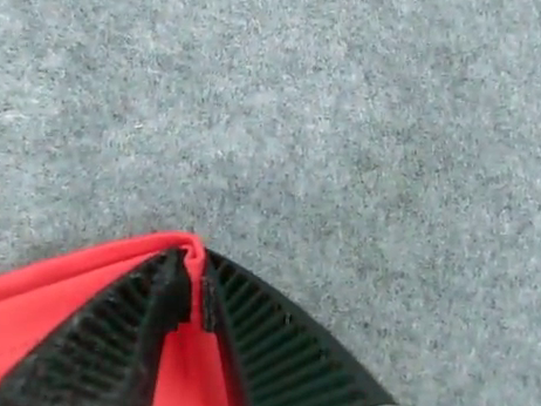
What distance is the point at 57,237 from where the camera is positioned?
0.504 feet

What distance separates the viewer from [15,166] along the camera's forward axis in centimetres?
15.4

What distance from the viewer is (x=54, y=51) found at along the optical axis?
16.3 centimetres

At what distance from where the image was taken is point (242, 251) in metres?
0.17

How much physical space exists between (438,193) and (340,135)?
4.0cm

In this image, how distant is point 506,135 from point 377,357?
9.4 cm

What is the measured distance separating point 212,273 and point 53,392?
51 mm

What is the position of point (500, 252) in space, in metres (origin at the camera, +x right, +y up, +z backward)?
(0.080, -0.017, -0.193)

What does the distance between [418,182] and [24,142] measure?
130 millimetres

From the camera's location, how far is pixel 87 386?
0.283ft

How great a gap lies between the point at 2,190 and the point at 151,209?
4.4 centimetres

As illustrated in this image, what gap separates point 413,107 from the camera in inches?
7.62

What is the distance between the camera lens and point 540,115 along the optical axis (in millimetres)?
208

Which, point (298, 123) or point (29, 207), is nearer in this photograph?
point (29, 207)

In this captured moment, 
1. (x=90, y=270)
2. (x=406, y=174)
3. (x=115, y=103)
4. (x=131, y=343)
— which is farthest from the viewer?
(x=406, y=174)

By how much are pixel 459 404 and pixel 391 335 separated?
0.03m

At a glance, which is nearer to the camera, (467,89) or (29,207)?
(29,207)

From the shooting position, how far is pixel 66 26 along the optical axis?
0.17 m

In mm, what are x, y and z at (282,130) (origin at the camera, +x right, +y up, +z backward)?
(4, 24, -179)

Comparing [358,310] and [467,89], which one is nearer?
[358,310]

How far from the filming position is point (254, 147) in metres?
0.17

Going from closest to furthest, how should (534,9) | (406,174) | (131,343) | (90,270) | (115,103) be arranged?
(131,343) < (90,270) < (115,103) < (406,174) < (534,9)

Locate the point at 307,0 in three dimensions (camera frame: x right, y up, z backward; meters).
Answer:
(0.013, 0.072, -0.189)
